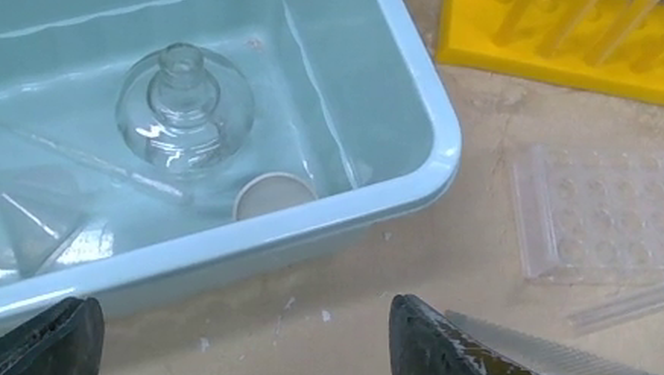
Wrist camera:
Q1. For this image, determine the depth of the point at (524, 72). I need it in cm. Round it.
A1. 46 centimetres

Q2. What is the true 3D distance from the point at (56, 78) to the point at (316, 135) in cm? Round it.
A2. 17 centimetres

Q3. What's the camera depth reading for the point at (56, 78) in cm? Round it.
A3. 40 centimetres

